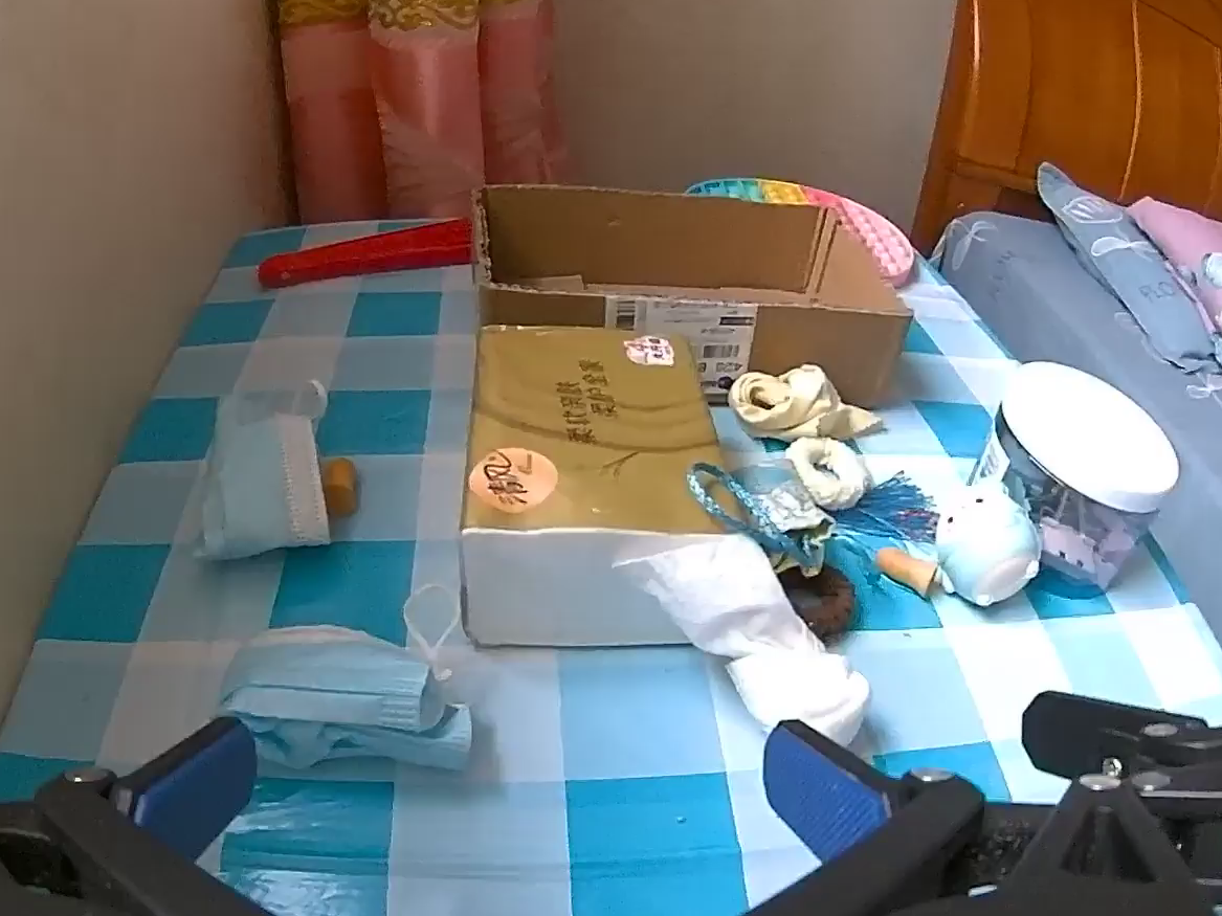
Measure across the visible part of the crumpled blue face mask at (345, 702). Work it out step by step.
Actual size ≈ 4.4 cm
Edge pixels: (345, 627), (346, 759)
Size in pixels = √((346 − 345)² + (759 − 627)²) = 132 px
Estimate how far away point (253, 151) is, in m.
0.569
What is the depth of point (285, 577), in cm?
30.9
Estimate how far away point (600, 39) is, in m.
1.005
